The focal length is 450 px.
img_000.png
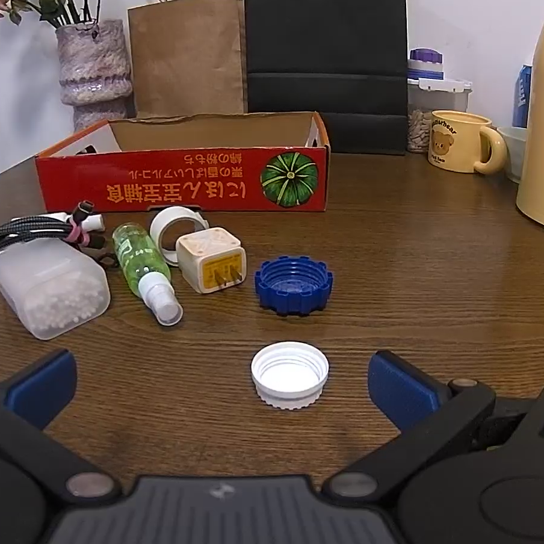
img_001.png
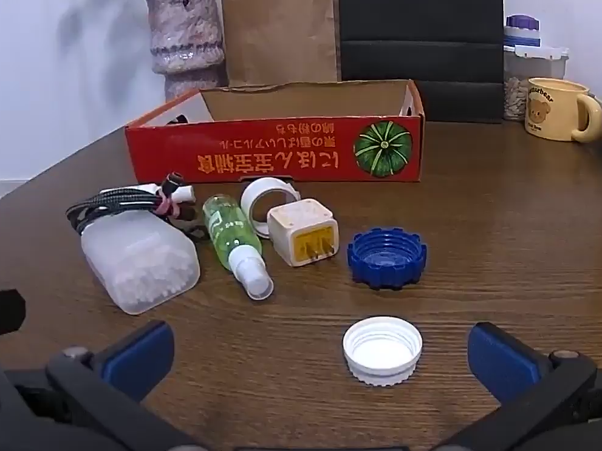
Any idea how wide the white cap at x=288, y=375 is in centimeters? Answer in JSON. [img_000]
{"answer_cm": 4.1}
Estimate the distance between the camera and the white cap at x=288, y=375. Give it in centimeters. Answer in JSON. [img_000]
{"answer_cm": 22.8}
